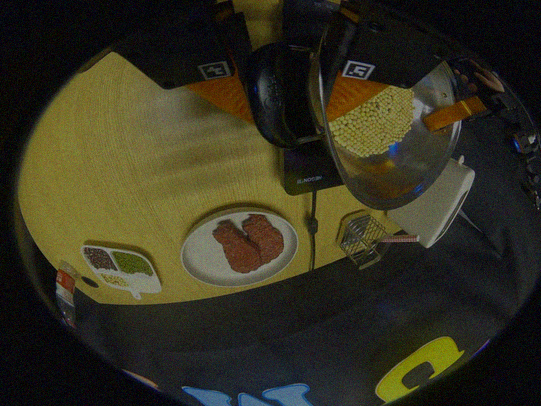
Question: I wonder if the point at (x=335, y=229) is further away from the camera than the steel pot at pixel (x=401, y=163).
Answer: Yes

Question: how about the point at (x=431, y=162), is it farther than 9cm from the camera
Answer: Yes

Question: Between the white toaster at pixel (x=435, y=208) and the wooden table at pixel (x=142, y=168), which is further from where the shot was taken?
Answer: white toaster

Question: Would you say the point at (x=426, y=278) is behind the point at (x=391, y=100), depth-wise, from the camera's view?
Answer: Yes

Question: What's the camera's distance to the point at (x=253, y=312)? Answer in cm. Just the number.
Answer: 37.2

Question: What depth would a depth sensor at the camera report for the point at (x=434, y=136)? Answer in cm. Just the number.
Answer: 16.8

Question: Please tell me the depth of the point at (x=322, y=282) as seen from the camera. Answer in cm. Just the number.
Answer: 43.0

